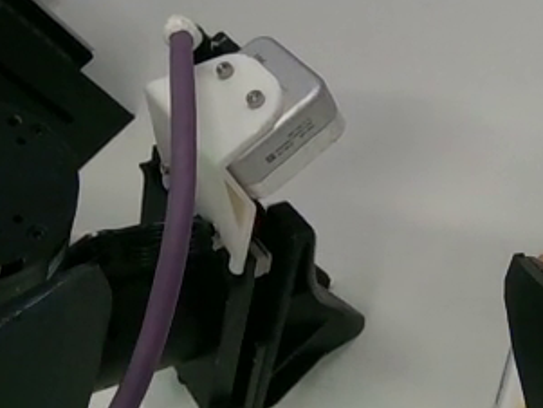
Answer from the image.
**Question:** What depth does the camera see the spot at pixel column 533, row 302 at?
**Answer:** It's about 0.127 meters away.

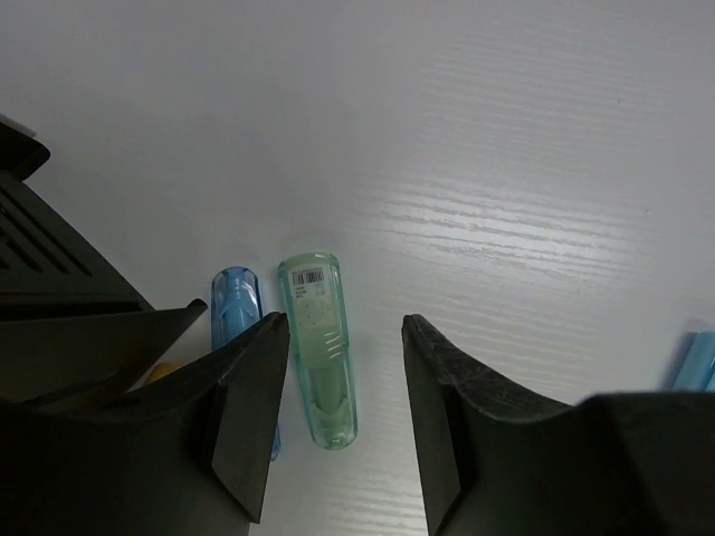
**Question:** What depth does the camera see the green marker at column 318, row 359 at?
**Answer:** It's about 0.186 meters away.

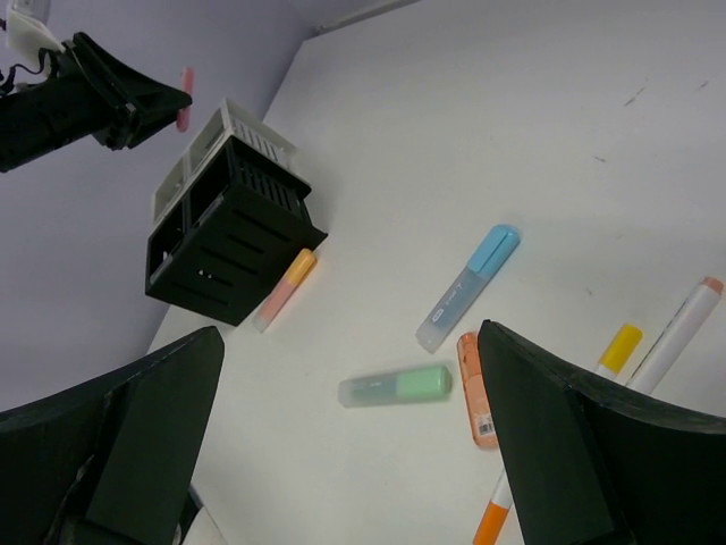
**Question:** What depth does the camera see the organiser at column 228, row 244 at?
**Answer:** It's about 0.497 meters away.

